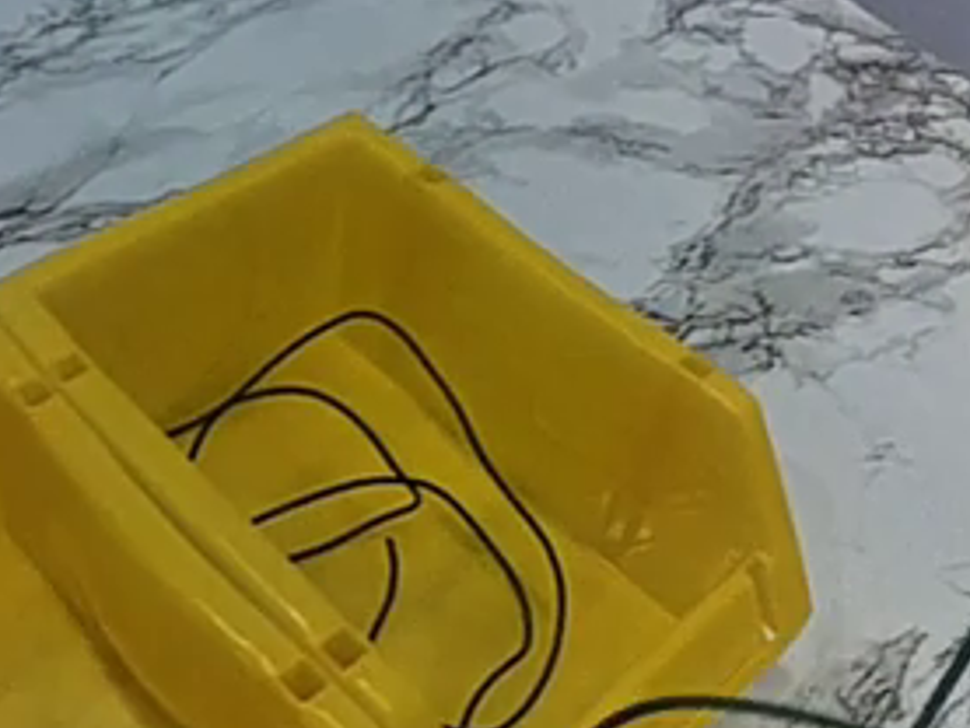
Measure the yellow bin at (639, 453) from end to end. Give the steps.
True size ≈ 16.3 cm
Endpoints: (228, 176), (645, 694)
Apparent size = √((645 − 228)² + (694 − 176)²) = 665 px
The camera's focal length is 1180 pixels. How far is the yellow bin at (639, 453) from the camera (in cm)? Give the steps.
Distance = focal length × true size / apparent size = 1180 × 16.3 / 665 = 28.9 cm
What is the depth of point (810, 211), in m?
0.451
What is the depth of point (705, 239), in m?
0.430
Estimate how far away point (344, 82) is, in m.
0.470
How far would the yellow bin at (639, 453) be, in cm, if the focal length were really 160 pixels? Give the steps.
Distance = focal length × true size / apparent size = 160 × 16.3 / 665 = 3.9 cm
